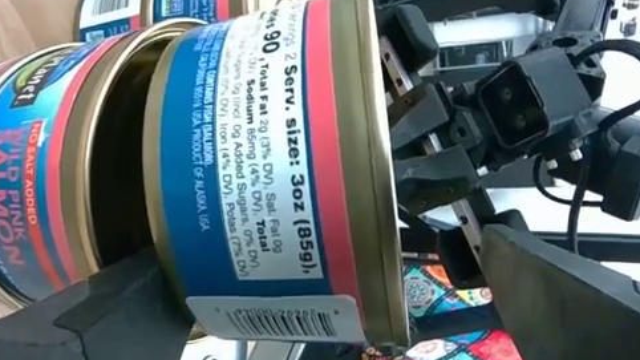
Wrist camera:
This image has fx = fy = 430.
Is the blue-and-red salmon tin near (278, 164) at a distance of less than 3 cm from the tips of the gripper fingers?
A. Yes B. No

B.

